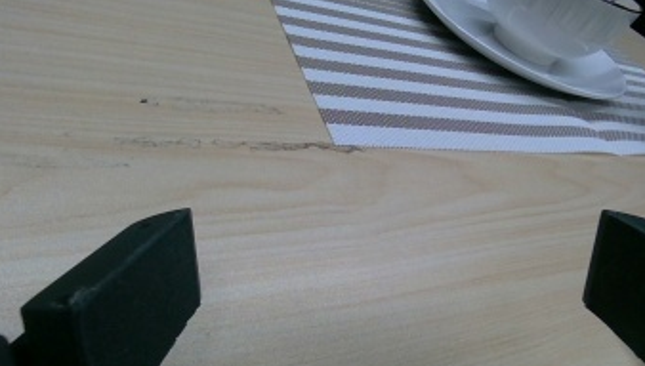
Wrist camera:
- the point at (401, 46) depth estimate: 11.1 inches.
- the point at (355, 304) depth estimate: 5.2 inches.
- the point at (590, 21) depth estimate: 10.8 inches.
